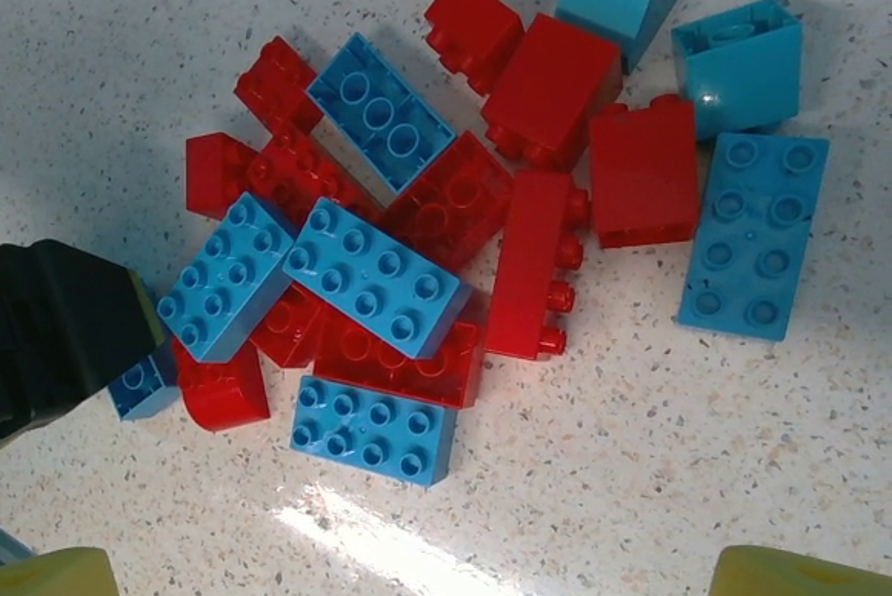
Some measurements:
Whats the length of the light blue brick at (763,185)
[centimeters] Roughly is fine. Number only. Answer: 6
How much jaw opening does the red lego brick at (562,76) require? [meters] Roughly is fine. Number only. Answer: 0.03
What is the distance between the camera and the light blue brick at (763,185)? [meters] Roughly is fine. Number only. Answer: 0.19
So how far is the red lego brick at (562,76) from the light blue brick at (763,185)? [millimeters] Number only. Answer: 74
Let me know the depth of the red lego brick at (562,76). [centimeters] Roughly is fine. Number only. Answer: 20
